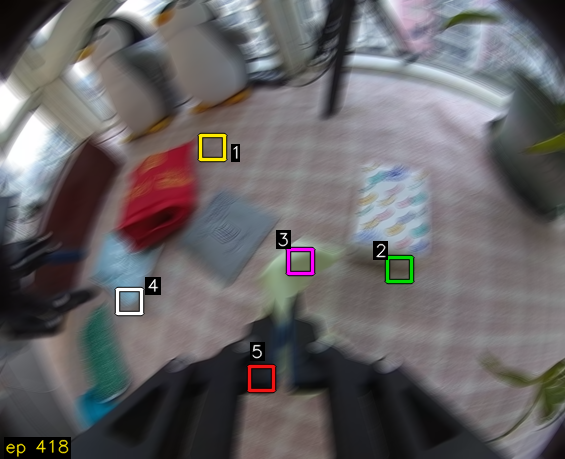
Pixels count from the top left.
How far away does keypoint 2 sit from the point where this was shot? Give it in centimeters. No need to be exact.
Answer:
15
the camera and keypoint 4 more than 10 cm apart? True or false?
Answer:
True
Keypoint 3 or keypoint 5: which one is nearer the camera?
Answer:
keypoint 5
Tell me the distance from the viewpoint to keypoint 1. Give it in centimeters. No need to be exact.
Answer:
25
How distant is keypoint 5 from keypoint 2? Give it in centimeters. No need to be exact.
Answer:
13
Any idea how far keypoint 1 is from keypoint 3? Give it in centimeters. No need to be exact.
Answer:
21
